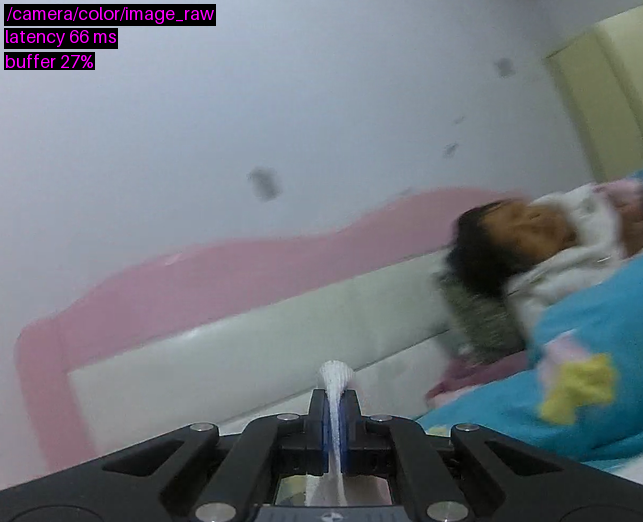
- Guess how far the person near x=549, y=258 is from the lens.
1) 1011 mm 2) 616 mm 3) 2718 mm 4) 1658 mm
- 2)
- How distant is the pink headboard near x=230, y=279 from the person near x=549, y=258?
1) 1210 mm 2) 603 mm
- 2)
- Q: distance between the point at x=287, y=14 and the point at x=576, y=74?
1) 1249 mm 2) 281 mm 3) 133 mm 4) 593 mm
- 1)
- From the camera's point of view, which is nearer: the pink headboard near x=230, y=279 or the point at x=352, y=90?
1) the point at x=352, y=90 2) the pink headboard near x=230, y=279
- 2)
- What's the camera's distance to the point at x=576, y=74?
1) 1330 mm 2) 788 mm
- 1)
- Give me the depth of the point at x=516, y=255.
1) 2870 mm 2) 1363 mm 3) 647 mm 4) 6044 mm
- 3)
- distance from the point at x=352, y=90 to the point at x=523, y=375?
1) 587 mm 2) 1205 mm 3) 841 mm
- 3)
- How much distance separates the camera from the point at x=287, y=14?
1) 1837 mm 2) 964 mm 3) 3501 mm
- 2)
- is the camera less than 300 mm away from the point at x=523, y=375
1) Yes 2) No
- 2)
